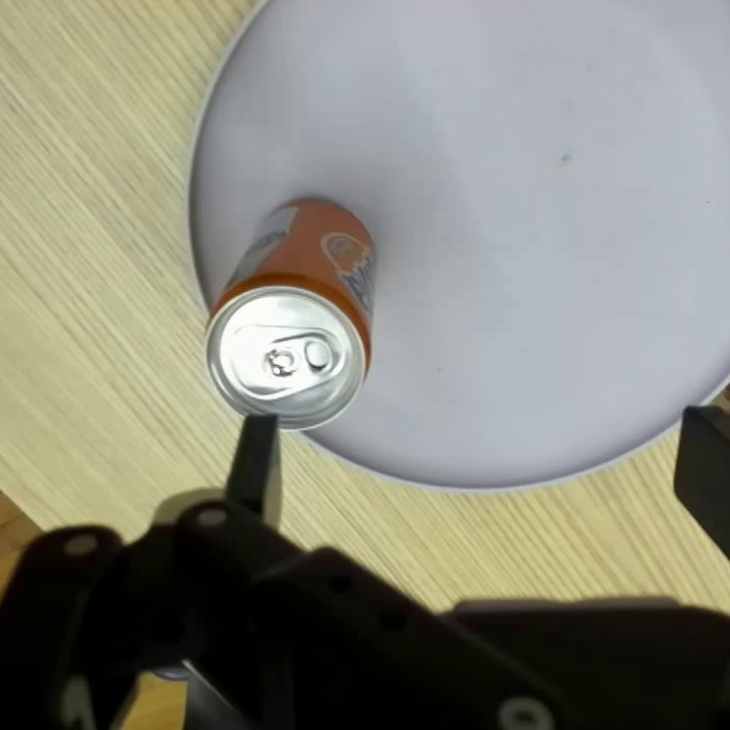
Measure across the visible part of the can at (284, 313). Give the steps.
Actual span ≈ 5.2 cm
Opposite edges: (212, 310), (371, 317)
Apparent span = sqrt((371 - 212)^2 + (317 - 310)^2) = 159 px
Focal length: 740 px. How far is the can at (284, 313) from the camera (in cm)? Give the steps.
Distance = focal length * actual span / apparent span = 740 * 5.2 / 159 = 24.2 cm
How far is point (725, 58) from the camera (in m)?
0.292
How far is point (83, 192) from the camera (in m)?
0.331
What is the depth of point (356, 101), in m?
0.306
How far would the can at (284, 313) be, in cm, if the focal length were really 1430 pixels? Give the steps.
Distance = focal length * actual span / apparent span = 1430 * 5.2 / 159 = 46.8 cm
